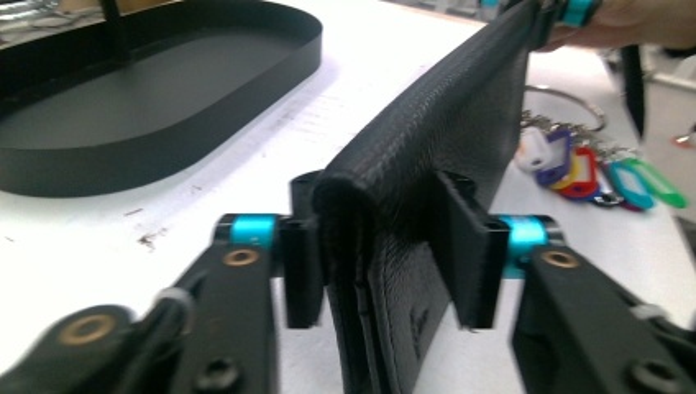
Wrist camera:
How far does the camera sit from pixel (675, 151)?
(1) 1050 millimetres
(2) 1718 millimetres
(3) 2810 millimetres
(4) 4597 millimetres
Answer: (2)
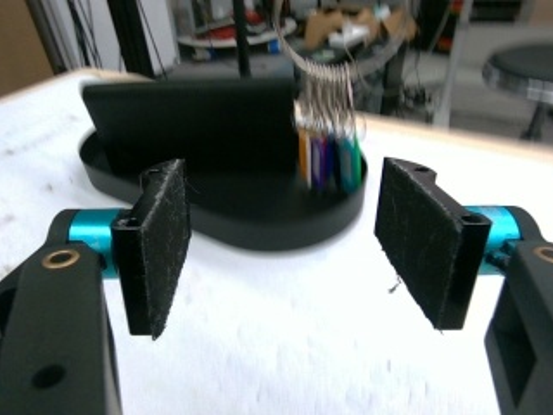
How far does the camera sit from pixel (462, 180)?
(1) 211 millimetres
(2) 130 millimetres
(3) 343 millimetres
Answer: (3)
